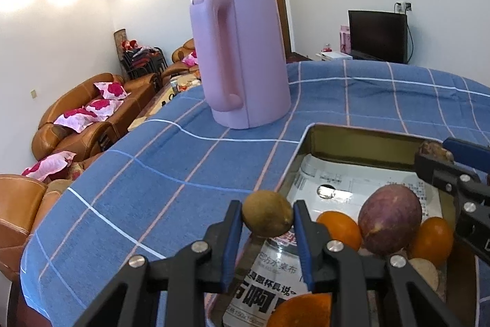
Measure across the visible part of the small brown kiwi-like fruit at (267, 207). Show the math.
Actual size ~ 2.6 cm
Endpoints: (267, 190), (267, 238)
Size in pixels = 238 - 190 = 48 px
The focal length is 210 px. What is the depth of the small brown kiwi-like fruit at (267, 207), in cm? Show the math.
Distance from the camera = focal length * actual size / size in pixels = 210 * 2.6 / 48 = 11.4 cm
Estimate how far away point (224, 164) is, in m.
0.252
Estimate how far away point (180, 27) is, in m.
3.249
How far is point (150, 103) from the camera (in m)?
1.665
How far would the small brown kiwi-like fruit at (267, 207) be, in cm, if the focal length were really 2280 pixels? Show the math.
Distance from the camera = focal length * actual size / size in pixels = 2280 * 2.6 / 48 = 123.5 cm
